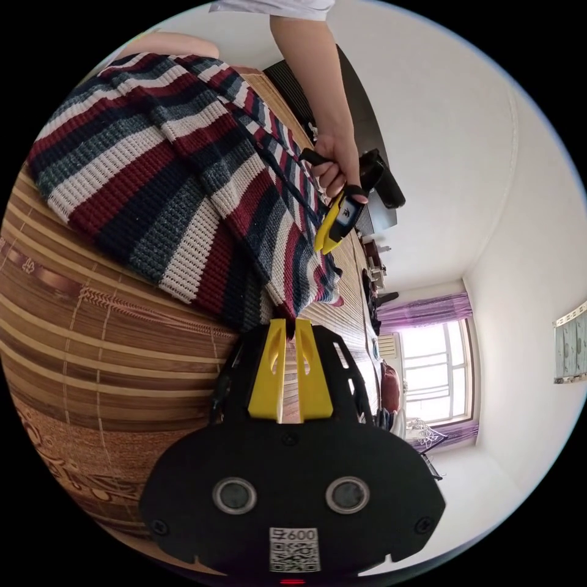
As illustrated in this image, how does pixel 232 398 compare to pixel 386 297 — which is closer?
pixel 232 398

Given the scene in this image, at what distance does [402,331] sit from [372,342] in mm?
2973

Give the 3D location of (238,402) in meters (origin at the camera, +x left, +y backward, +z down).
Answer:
(0.022, -0.060, 0.040)

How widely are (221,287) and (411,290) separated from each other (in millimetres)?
4150

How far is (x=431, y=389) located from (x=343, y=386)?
4.078 m

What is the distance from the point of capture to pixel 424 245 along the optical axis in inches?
83.59

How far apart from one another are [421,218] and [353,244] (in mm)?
1601

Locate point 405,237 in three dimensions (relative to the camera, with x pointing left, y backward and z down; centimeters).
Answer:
(-158.5, -205.0, -90.4)

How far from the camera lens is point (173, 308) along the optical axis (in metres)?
0.080

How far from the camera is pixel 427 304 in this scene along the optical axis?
9.728ft

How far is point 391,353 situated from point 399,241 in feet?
7.430

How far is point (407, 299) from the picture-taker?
10.729 ft

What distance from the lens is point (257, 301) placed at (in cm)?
12.2

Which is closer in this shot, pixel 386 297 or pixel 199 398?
pixel 199 398

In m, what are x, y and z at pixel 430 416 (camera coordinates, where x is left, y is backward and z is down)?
(-2.715, -2.309, 2.281)

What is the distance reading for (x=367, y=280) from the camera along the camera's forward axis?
1050 mm

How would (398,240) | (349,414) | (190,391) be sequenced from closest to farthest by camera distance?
(349,414) → (190,391) → (398,240)

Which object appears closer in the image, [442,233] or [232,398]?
[232,398]

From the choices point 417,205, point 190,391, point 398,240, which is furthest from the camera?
point 398,240

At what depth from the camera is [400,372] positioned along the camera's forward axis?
2950 millimetres

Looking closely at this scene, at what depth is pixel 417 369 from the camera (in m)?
2.842

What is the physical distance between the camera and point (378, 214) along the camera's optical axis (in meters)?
1.718

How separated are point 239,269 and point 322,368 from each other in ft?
0.267
